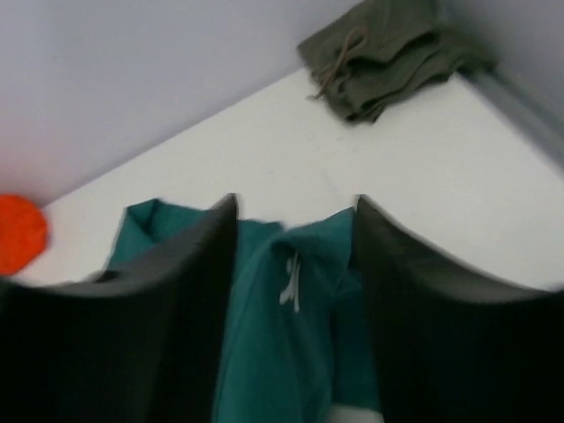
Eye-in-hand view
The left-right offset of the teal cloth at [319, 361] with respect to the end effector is 2cm to the right.
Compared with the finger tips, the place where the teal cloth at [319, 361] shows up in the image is lower.
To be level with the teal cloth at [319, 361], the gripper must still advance 1cm.
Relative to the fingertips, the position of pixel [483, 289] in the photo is lower.
